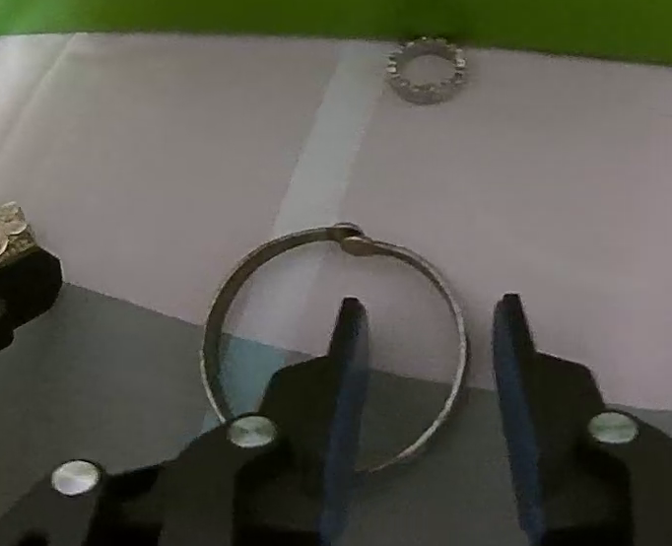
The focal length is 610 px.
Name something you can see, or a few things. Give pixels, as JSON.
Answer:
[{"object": "large thin bangle", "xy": [462, 344]}, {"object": "small toothed silver ring", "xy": [426, 70]}]

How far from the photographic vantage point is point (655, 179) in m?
0.138

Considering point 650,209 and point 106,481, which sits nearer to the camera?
point 106,481

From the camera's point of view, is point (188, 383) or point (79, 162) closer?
point (188, 383)

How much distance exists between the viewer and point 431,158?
15.4 centimetres

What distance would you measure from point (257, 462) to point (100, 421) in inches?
3.16

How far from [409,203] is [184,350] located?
67mm

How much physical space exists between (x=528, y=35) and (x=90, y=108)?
0.142 meters

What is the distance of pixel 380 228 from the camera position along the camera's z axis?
0.149m

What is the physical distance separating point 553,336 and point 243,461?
3.11 inches

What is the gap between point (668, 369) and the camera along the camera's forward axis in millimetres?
119

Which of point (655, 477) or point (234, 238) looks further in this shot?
point (234, 238)

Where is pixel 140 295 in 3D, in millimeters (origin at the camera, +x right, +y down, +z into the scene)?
(-51, 7, 154)

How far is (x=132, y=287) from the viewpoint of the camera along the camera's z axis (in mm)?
156

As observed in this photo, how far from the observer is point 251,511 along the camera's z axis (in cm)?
7.4

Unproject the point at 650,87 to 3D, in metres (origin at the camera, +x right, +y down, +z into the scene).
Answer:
(0.088, -0.051, 0.149)

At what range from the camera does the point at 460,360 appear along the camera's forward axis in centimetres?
13.0

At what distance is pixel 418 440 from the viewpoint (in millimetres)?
126
